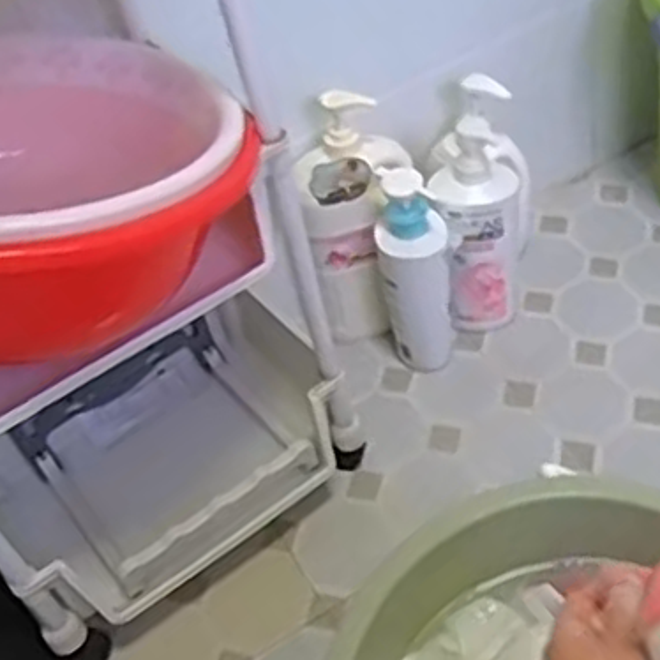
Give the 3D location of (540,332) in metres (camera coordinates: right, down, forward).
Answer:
(0.239, 0.003, 1.113)

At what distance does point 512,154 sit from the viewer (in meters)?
1.059

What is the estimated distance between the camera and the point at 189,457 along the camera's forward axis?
106.7 cm

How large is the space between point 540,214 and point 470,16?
0.842ft

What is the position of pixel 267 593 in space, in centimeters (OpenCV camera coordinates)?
(-5.9, 25.3, 97.3)

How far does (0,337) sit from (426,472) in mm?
485

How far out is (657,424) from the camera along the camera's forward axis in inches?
39.95

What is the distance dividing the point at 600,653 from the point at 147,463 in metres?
0.701

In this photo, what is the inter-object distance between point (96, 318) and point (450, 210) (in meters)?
0.409

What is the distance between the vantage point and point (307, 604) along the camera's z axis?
0.956m

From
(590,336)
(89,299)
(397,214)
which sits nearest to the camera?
(89,299)

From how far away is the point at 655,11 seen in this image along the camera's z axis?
978 millimetres

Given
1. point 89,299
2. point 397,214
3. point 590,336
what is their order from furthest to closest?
point 590,336
point 397,214
point 89,299

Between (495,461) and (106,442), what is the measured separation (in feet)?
1.301

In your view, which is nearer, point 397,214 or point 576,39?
point 397,214

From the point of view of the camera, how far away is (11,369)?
2.294 feet

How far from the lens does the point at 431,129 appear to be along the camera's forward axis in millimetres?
1204

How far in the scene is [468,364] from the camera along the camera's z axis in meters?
1.099

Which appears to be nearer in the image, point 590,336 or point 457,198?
point 457,198

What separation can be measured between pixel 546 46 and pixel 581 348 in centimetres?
36.8

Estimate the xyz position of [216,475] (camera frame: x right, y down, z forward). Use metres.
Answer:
(-0.119, 0.153, 1.070)

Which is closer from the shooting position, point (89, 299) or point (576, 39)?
point (89, 299)

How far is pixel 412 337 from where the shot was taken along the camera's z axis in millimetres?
1071
